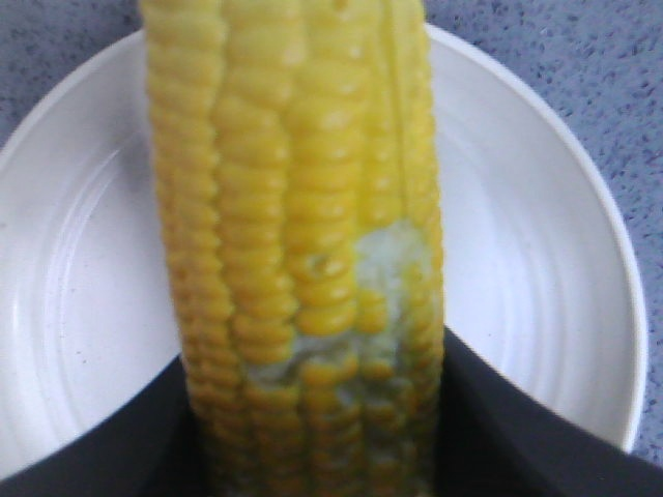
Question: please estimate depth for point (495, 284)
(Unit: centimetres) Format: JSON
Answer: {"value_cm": 15.8}

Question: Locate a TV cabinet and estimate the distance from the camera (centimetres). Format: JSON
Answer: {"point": null, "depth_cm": null}

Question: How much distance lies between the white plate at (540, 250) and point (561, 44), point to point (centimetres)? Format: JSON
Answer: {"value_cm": 6.6}

